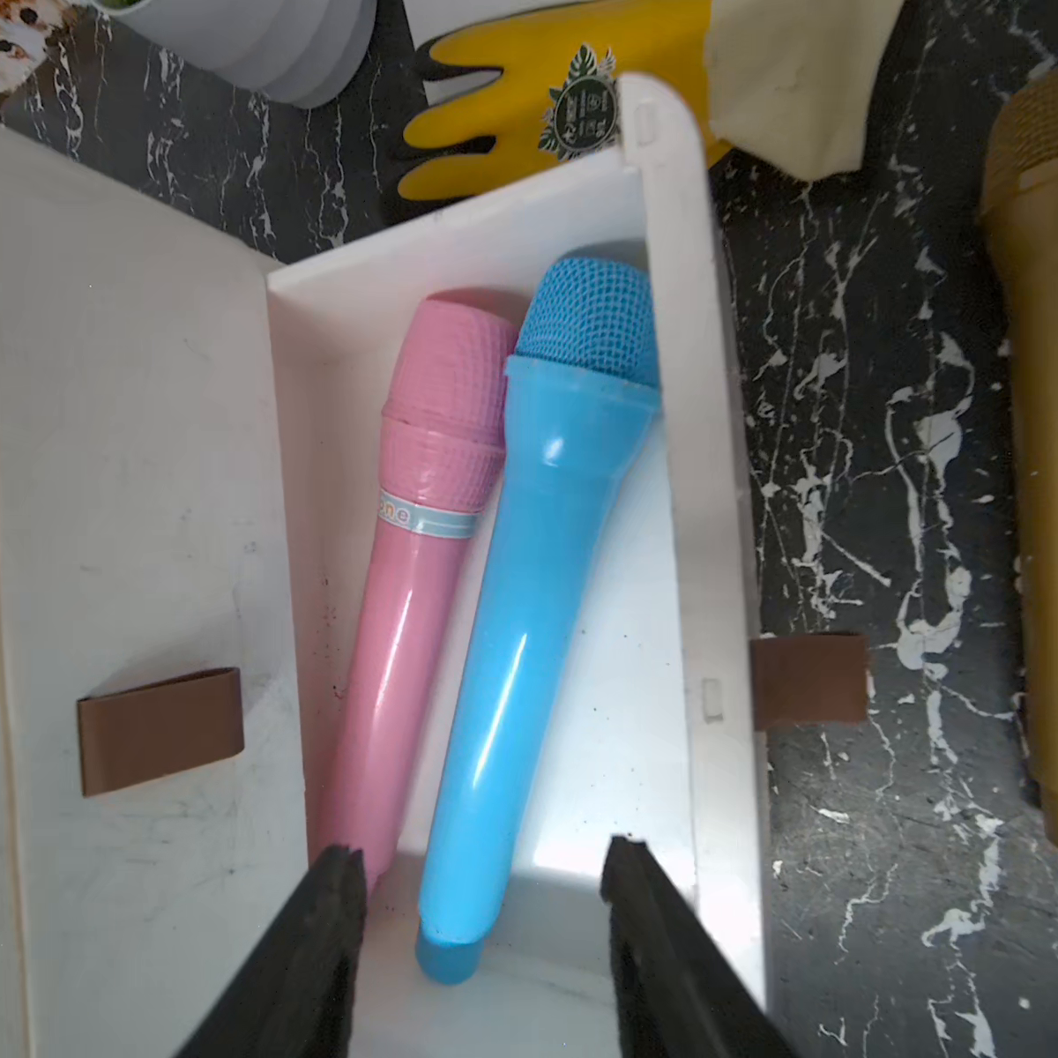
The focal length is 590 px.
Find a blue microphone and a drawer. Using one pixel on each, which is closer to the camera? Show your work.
Blue microphone: at (545, 586), depth ≈ 18.7 cm
Drawer: at (689, 549), depth ≈ 13.6 cm
Compare the depths: 13.6 < 18.7
Closer: drawer
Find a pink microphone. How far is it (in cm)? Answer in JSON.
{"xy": [424, 549], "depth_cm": 20.6}
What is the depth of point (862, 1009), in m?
0.246
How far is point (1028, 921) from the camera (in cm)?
21.9
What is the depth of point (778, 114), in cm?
23.3
